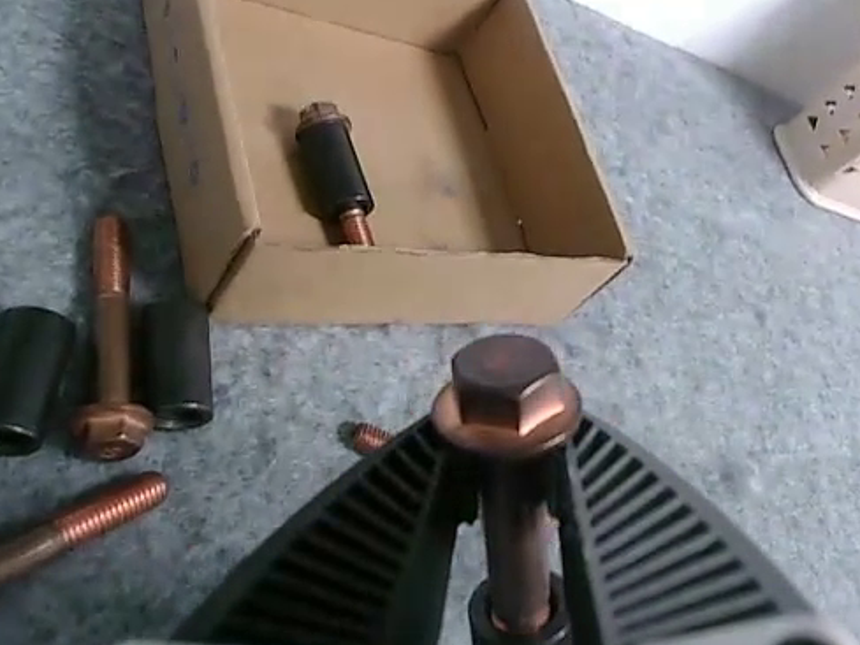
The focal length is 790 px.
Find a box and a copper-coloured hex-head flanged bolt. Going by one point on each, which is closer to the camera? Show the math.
Box: at (280, 4), depth: about 33.3 cm
Copper-coloured hex-head flanged bolt: at (343, 197), depth: about 28.2 cm
Compare the depths: 28.2 < 33.3
Closer to the camera: copper-coloured hex-head flanged bolt
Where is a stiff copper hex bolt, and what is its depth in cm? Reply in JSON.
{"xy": [111, 429], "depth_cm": 20.2}
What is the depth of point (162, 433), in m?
0.22
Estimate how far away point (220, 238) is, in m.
0.23
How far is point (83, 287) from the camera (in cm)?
23.0
